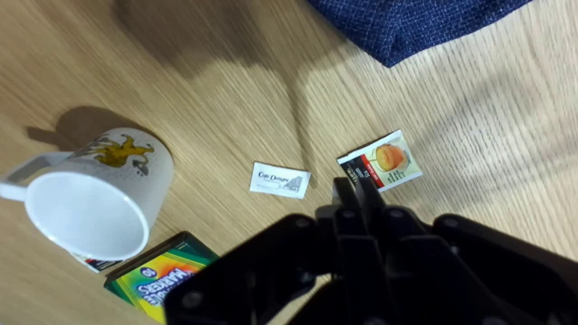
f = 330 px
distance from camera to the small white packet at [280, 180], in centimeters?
The small white packet at [280, 180] sits about 33.2cm away.
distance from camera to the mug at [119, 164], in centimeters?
The mug at [119, 164] sits about 26.0cm away.
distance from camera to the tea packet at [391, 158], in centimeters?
The tea packet at [391, 158] sits about 30.9cm away.
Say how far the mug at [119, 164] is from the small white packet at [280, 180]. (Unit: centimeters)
Straight line: 14.3cm.
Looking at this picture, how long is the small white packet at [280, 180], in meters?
Roughly 0.058m.
